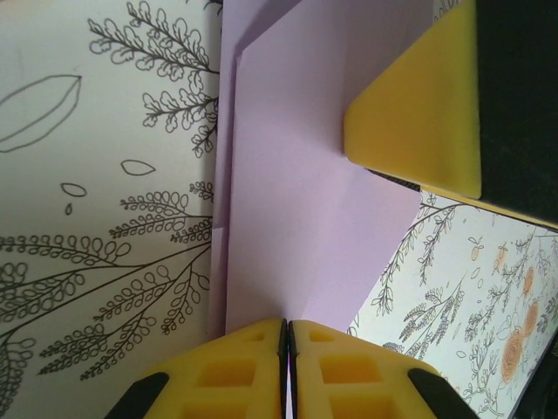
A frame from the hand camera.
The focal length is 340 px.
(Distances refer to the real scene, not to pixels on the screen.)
Query: Compute the norm of the vector from pixel (98,357) to pixel (139,218). Roughly is fine.
Result: 31 mm.
Query: Compute the norm of the vector from pixel (3,286) to pixel (408,40). Roughly is fine.
Result: 138 mm.
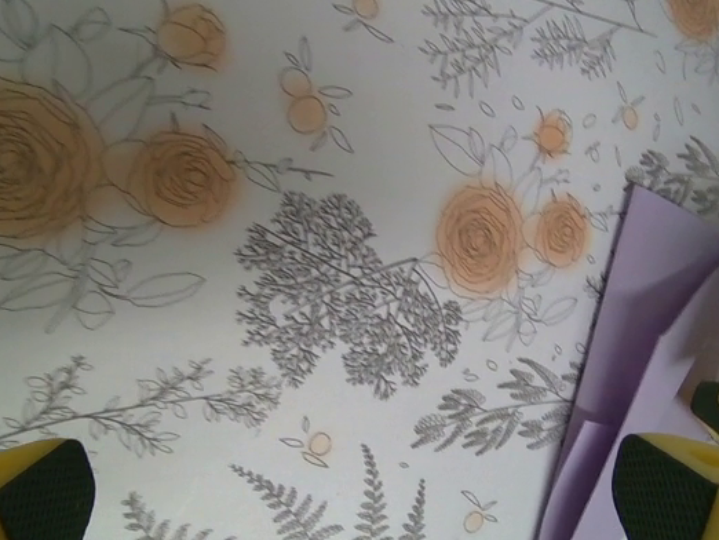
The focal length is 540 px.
Query: Compute the norm of the vector from pixel (528,493) to pixel (608,248). Roughly is fine.
Result: 106 mm.
Query: Compute the norm of the vector from pixel (313,245) to pixel (44,232). Roughly is fine.
Result: 73 mm.
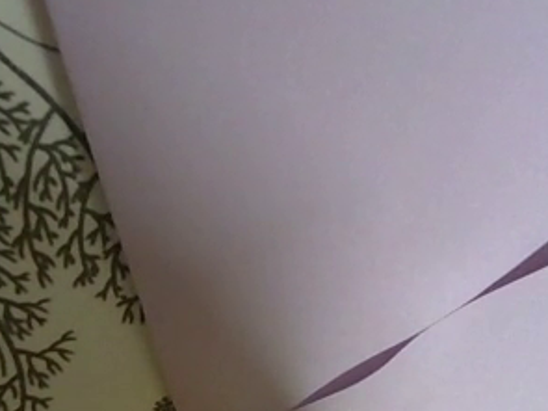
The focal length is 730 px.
Query: Compute the norm of the vector from pixel (418,144) to pixel (151,320). Roughly is fine.
Result: 37 mm.
Query: Compute the norm of the vector from pixel (496,244) to pixel (231,54). Roughly is fine.
Result: 50 mm.
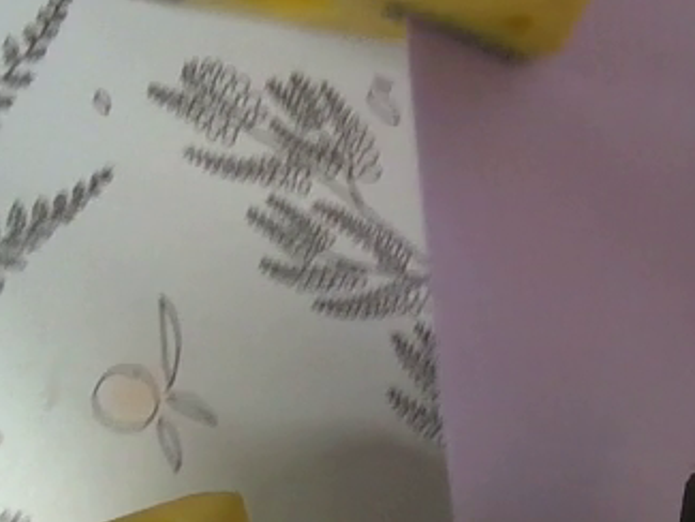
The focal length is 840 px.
Query: Compute the norm of the vector from pixel (120,266) to pixel (71,217). Roughly is fine.
Result: 9 mm.
Query: Compute the norm of the vector from pixel (174,512) to pixel (251,484). Roughly is fine.
Result: 32 mm.
